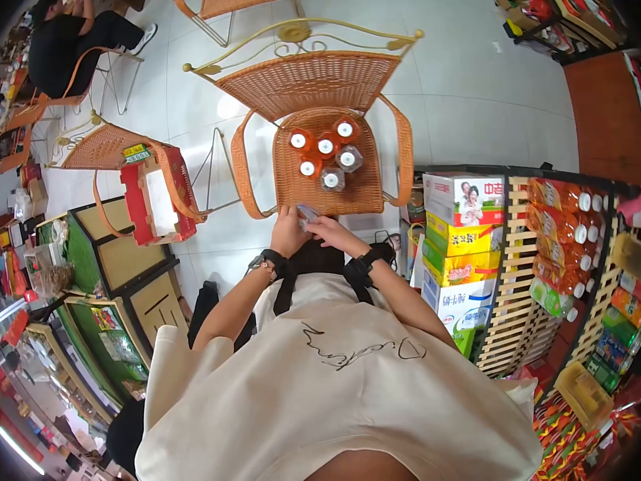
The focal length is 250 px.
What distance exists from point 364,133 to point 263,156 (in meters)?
0.682

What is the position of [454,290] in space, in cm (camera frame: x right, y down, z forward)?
(46.2, 17.3, 74.5)

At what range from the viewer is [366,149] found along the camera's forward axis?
83.5 centimetres

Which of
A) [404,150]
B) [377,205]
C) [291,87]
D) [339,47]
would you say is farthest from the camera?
[377,205]

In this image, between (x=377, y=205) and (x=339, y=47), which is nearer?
(x=339, y=47)

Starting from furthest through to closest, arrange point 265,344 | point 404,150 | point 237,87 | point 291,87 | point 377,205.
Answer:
point 377,205 > point 404,150 > point 291,87 > point 237,87 > point 265,344

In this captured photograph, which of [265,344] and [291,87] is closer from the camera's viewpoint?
[265,344]

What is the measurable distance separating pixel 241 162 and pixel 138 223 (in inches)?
26.77

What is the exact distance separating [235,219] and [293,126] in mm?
938

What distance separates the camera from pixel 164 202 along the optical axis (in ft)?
3.262

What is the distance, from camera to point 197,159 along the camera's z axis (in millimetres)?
1242

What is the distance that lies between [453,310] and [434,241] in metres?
0.265

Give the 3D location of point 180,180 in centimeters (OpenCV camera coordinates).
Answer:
(-58.8, -25.0, 88.7)

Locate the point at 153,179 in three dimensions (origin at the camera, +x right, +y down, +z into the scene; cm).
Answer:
(-78.5, -28.3, 94.0)

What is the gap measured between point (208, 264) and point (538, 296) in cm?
173.3

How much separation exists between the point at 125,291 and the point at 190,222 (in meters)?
0.638

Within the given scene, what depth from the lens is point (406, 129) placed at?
625mm

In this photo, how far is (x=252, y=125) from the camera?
1198 millimetres

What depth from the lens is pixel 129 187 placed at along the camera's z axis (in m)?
0.870

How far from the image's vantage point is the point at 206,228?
4.980ft

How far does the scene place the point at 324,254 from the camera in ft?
2.682

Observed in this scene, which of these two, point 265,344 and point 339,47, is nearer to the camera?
point 265,344

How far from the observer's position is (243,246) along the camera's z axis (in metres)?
1.567
